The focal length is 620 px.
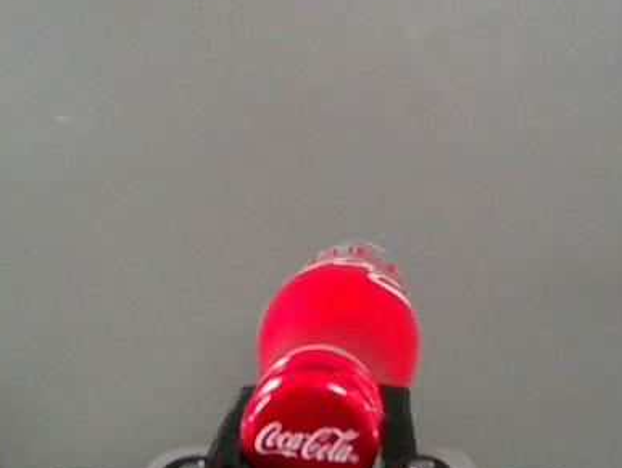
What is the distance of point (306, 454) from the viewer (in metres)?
0.128

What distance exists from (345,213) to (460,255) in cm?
10.2

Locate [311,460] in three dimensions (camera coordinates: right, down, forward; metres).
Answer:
(0.000, 0.046, 0.128)

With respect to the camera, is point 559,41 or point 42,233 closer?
point 559,41

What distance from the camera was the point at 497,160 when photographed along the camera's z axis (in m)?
0.503

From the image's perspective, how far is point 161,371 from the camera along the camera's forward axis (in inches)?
20.96

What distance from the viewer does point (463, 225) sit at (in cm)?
51.0

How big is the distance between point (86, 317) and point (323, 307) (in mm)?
397

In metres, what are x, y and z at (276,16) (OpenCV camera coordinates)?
(-0.028, -0.176, 0.500)

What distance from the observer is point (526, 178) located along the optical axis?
504mm

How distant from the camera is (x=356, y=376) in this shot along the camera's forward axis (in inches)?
5.24

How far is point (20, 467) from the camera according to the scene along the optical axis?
0.546m

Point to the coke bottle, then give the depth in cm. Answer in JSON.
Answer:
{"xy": [335, 320], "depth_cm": 17.9}

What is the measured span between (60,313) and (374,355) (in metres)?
0.421

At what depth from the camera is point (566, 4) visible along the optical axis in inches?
19.21

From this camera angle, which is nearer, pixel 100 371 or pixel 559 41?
pixel 559 41

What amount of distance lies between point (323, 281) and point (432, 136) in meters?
0.336
